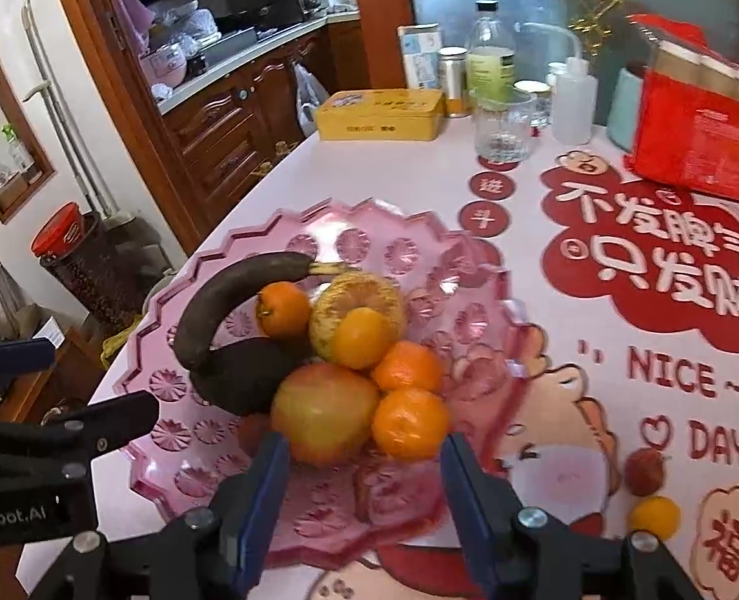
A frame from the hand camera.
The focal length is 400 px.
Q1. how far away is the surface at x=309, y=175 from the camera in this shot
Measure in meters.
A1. Estimated at 0.512 meters.

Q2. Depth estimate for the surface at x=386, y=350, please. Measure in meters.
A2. The camera is 0.231 meters from the surface at x=386, y=350.

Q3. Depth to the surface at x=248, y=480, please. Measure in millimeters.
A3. Its depth is about 90 millimeters.

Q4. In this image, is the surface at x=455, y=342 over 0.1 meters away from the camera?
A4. yes

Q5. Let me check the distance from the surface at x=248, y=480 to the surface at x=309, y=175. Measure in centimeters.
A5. They're about 47.7 centimeters apart.

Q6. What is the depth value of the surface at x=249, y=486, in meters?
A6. About 0.087 meters.

